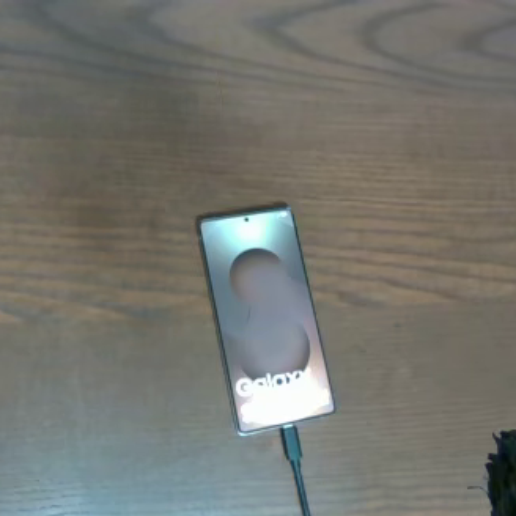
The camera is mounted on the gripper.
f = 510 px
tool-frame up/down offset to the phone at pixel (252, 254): down 0.079 meters
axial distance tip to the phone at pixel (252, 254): 0.290 meters
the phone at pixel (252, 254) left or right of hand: right
